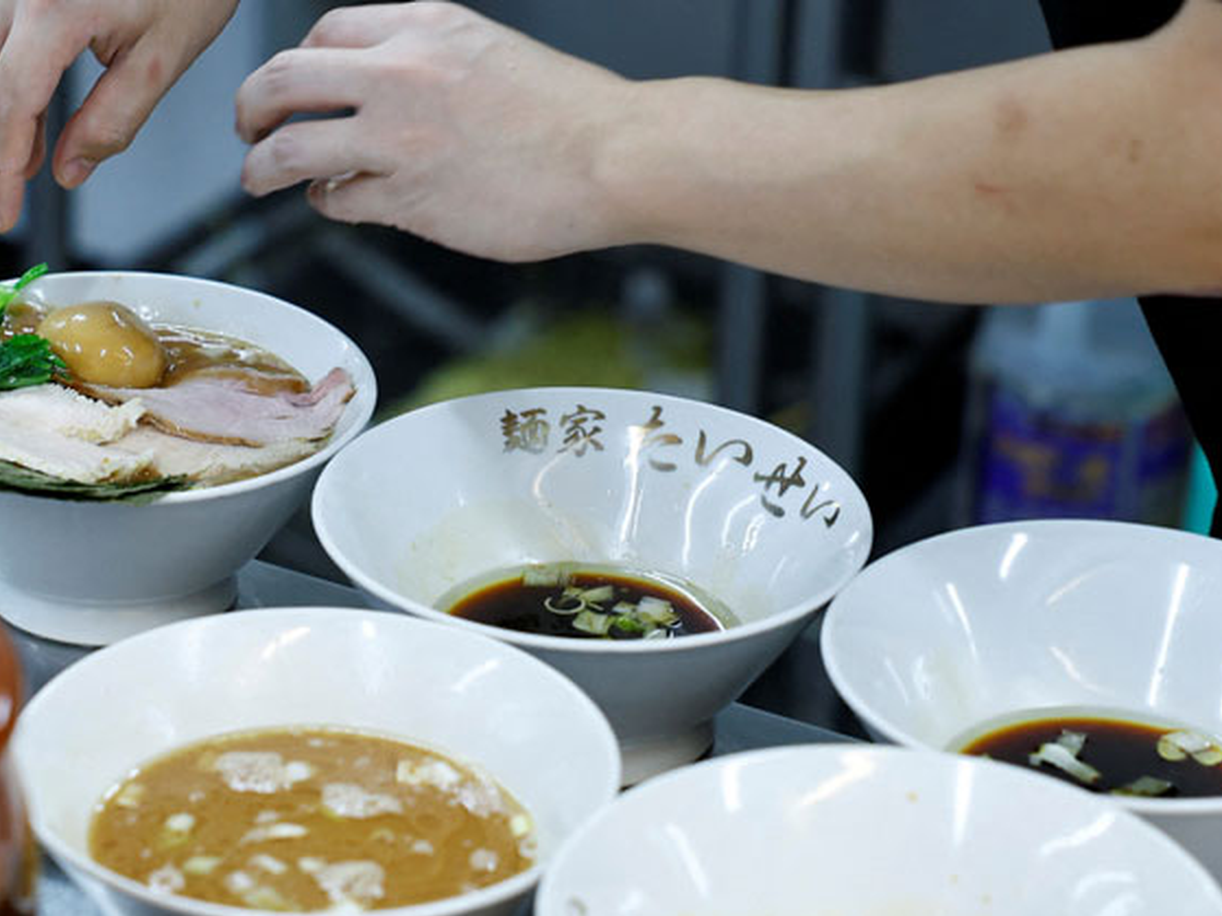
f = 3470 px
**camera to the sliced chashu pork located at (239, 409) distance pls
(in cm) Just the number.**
125.3

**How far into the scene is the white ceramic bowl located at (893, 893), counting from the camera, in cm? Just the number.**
103.9

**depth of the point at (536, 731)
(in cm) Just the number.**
108.2

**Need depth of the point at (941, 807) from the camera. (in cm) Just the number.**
104.2

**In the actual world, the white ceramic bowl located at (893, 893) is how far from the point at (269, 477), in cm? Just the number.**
28.1

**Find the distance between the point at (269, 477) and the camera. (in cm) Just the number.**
119.8

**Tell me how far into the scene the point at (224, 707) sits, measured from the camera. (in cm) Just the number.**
110.8

